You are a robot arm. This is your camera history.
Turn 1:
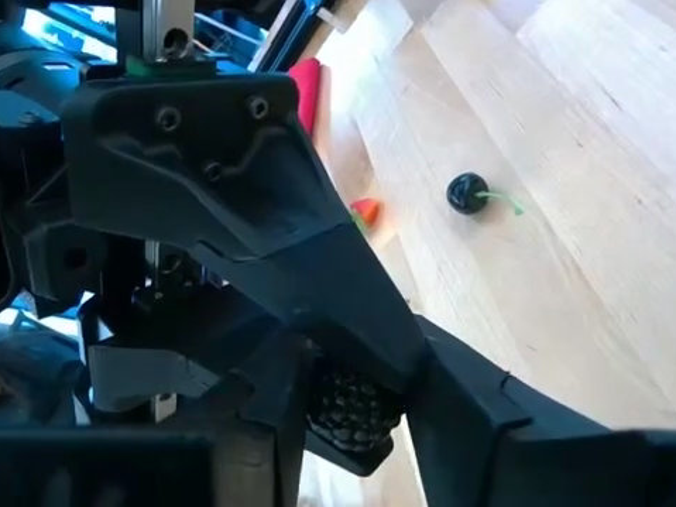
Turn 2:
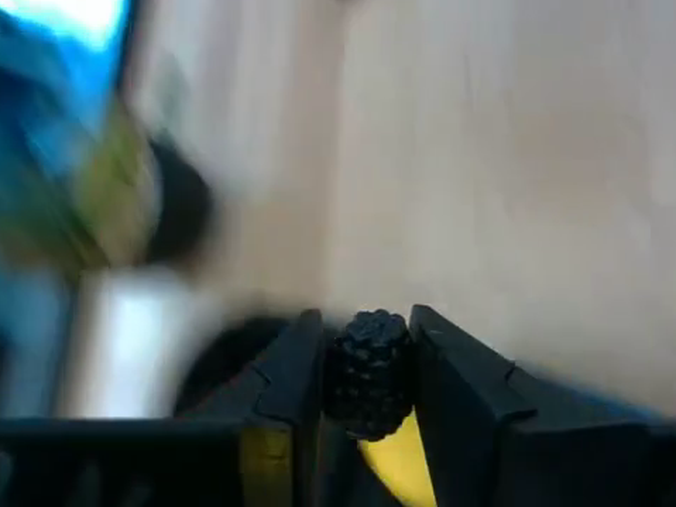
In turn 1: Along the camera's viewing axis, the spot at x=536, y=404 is 6.6 cm out.
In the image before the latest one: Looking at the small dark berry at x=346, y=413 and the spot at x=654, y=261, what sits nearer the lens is the small dark berry at x=346, y=413.
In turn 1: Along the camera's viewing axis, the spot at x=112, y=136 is 9.2 cm out.
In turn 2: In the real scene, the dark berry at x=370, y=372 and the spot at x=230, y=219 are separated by 22.4 cm, point to point.
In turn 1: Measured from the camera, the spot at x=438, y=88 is 35.7 cm away.
